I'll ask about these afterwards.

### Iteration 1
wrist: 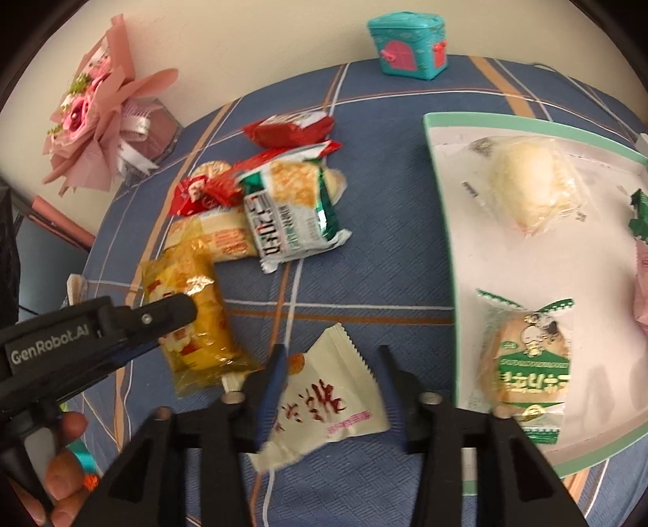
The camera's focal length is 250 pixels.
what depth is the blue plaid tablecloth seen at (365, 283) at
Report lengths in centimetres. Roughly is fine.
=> Approx. 15 cm.
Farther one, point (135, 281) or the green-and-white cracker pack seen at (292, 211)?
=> Point (135, 281).
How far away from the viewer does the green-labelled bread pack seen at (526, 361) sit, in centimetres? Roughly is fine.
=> Approx. 8 cm.
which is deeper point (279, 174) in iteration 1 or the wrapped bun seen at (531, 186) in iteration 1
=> Point (279, 174) in iteration 1.

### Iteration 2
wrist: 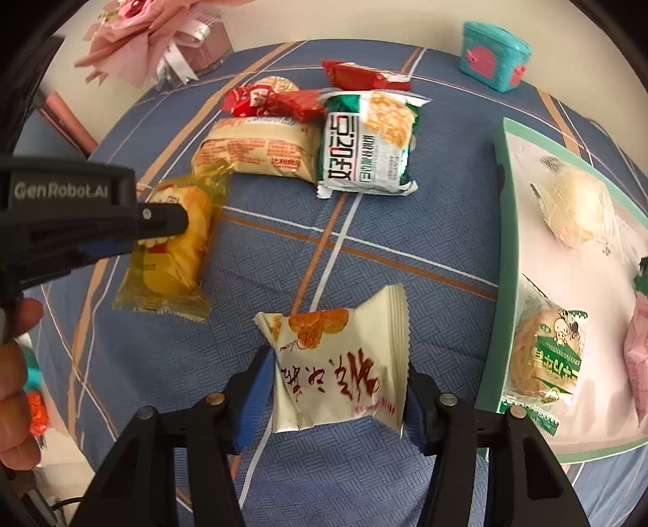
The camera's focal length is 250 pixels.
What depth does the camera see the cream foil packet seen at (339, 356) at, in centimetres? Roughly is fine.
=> Approx. 10 cm.
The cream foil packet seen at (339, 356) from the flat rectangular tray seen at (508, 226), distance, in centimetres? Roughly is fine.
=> Approx. 12 cm.
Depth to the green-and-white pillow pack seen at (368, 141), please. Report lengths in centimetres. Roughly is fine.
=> Approx. 12 cm.
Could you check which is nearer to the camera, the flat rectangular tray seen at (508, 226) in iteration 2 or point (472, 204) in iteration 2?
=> The flat rectangular tray seen at (508, 226) in iteration 2.
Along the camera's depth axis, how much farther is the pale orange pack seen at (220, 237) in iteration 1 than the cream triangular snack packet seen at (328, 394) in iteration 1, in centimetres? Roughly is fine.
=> Approx. 5 cm.

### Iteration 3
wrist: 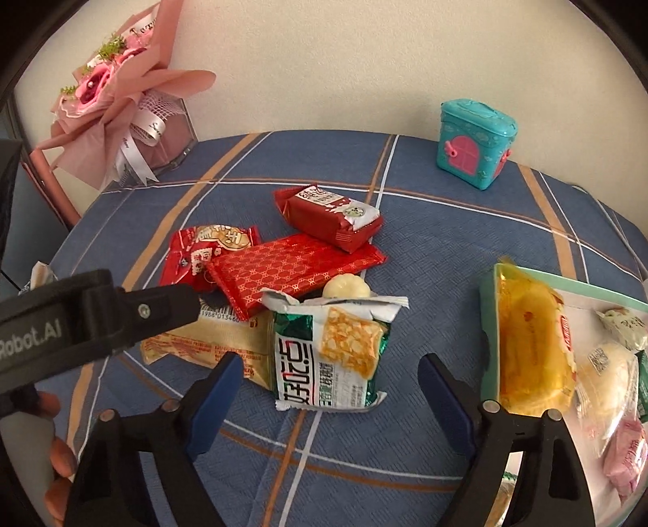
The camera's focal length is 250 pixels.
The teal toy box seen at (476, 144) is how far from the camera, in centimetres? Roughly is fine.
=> Approx. 19 cm.
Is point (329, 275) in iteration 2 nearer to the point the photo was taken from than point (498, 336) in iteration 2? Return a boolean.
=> False
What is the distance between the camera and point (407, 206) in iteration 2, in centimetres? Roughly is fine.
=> Approx. 15 cm.
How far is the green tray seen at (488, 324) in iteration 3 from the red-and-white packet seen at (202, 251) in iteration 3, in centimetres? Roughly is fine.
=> Approx. 20 cm.
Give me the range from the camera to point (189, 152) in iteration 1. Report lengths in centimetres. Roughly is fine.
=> Approx. 32 cm.
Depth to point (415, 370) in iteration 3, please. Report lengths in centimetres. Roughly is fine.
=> Approx. 14 cm.
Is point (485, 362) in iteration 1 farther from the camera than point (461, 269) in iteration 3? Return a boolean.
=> False
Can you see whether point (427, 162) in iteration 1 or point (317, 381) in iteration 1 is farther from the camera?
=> Point (427, 162) in iteration 1.
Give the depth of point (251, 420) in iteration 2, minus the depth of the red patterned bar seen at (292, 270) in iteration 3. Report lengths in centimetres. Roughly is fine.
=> -8 cm.
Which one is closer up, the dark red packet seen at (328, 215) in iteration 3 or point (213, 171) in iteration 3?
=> The dark red packet seen at (328, 215) in iteration 3.
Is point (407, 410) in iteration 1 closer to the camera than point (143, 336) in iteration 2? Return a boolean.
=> True
